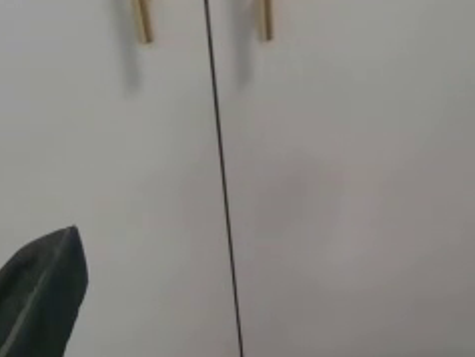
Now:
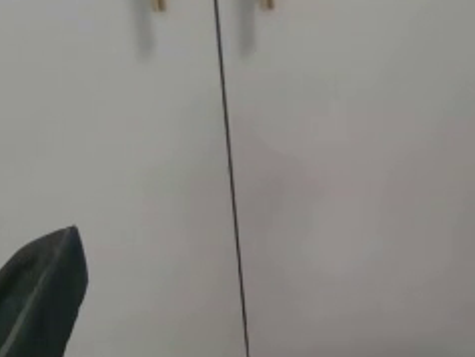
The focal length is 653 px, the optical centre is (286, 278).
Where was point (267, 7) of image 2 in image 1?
[266, 36]
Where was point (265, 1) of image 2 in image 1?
[263, 29]
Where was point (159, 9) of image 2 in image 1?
[146, 39]
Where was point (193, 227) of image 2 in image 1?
[186, 265]
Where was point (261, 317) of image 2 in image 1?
[259, 355]
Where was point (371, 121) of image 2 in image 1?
[379, 155]
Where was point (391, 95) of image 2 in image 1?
[401, 127]
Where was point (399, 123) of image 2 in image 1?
[409, 157]
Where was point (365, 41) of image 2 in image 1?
[373, 71]
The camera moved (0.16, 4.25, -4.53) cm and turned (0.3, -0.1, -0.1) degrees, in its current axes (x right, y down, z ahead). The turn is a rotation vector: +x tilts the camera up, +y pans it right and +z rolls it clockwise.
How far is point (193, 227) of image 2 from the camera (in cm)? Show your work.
In image 1: (186, 265)
Lens distortion: small
Without the rotation = (186, 265) rotated by (-0.3, 0.1, 0.1) degrees = (187, 268)
Shift in y = 268 - 227 = 41 px
Pixels from centre = 268 - 278 = -10 px
Depth = (focal length × move down - pixels from centre × move ahead) / shift = (653 × 4.25 - (-10) × (-4.53)) / 41 = (2775.25 - 45.3) / 41 = 2729.95 / 41 = 66.6 cm
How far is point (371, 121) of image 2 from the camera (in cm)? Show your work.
In image 1: (379, 155)
Lens distortion: small
Without the rotation = (379, 155) rotated by (-0.3, 0.1, 0.1) degrees = (380, 159)
Shift in y = 159 - 121 = 38 px
Pixels from centre = 159 - 278 = -119 px
Depth = (focal length × move down - pixels from centre × move ahead) / shift = (653 × 4.25 - (-119) × (-4.53)) / 38 = (2775.25 - 539.07) / 38 = 2236.18 / 38 = 58.8 cm
